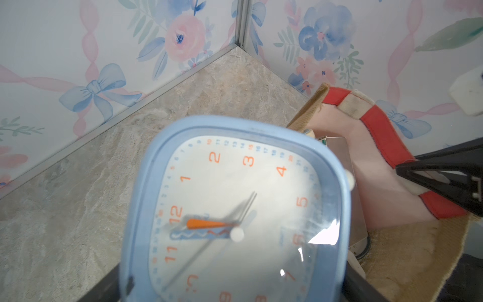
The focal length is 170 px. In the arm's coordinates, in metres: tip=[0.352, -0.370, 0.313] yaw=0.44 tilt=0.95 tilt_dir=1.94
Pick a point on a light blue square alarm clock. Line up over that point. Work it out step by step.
Light blue square alarm clock: pixel (235, 209)
Spot straight below the gripper: (238, 249)
Error right in the image: about -0.005 m
Error up in the image: about 0.015 m
Image right, in the arm's axes = (cos(yaw), sin(yaw)) = (cos(0.44), sin(0.44)) = (0.905, 0.426)
Image up, in the arm's axes = (-sin(yaw), cos(yaw)) = (-0.426, 0.905)
Move = error right * image right + error up * image up = -0.005 * (0.905, 0.426) + 0.015 * (-0.426, 0.905) = (-0.011, 0.011) m
New position = tip + move = (0.352, -0.370) + (-0.011, 0.011) = (0.341, -0.359) m
Distance to move = sqrt((-0.011)^2 + 0.011^2) = 0.016 m
Lined up before moving (within 0.02 m)? 0.016 < 0.02, so yes
